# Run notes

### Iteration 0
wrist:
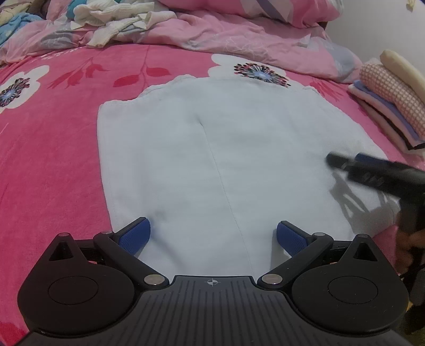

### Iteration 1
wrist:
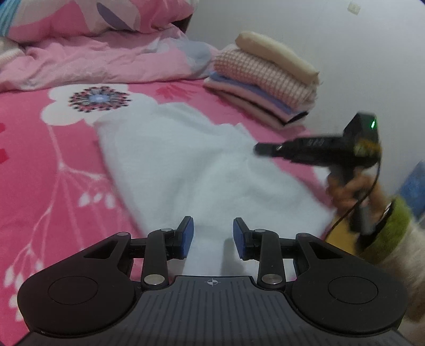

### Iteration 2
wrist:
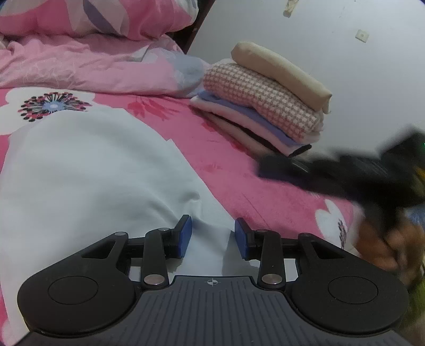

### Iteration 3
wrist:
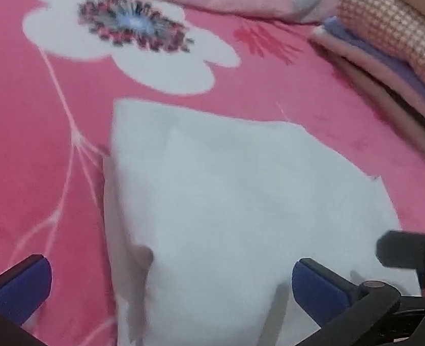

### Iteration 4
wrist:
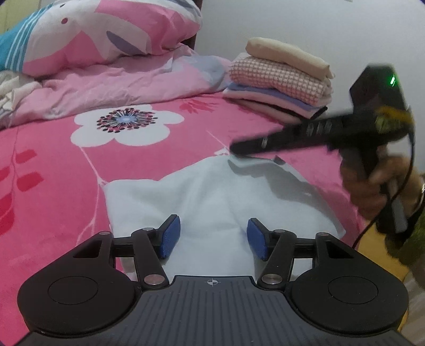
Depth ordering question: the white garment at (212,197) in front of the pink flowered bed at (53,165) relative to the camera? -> yes
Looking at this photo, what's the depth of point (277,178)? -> about 19.9 cm
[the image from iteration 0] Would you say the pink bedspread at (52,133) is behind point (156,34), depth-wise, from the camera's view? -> no
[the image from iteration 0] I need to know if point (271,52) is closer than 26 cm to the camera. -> no
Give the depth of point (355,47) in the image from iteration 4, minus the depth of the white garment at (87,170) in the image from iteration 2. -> 74.2 cm
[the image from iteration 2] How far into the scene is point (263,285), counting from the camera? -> about 5.8 cm
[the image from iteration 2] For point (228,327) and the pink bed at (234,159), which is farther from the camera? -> the pink bed at (234,159)
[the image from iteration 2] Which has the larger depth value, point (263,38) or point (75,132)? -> point (263,38)
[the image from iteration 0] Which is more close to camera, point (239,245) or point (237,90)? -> point (239,245)
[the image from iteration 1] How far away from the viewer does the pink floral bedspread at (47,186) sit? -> about 15.9 cm
